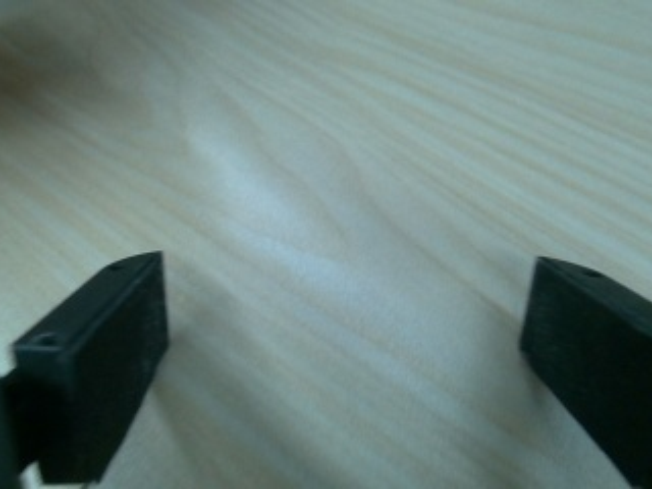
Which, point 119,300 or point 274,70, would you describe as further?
point 274,70

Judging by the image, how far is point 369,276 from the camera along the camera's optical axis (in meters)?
0.11

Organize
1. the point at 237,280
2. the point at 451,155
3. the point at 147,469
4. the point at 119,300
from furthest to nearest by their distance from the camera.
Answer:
1. the point at 451,155
2. the point at 237,280
3. the point at 147,469
4. the point at 119,300

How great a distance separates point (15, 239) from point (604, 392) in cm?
13.2

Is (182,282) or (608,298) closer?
(608,298)

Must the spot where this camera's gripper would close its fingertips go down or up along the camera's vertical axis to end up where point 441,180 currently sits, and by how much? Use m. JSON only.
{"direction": "up", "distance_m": 0.024}

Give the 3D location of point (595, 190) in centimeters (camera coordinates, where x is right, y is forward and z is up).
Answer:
(7.5, 12.7, 1.5)

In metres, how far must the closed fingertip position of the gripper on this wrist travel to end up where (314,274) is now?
0.006

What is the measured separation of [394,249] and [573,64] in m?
0.10

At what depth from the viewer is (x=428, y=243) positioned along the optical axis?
0.12m

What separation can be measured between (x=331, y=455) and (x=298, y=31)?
0.13 meters

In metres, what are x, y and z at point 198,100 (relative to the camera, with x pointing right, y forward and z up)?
(-0.040, 0.135, 0.045)

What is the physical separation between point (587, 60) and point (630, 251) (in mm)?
72

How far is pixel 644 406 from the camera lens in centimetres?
6.5

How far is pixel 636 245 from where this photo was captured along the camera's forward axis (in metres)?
0.12

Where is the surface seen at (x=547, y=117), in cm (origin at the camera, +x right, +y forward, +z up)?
(6.8, 14.0, 3.9)

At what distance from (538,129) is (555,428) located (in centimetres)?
8.6

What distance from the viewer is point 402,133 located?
0.13 meters

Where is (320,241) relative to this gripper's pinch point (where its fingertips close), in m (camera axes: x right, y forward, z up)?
(-0.004, 0.002, 0.007)

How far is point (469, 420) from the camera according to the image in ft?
0.32

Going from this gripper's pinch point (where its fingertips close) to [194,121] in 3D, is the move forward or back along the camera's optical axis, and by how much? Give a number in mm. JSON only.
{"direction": "forward", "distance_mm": 18}

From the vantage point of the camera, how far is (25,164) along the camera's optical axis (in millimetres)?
121

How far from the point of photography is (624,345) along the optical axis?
2.67 inches

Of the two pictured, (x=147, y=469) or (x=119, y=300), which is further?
(x=147, y=469)

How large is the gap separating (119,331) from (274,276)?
1.84 inches

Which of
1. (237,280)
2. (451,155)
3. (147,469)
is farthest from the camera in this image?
(451,155)

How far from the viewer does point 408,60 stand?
148 millimetres
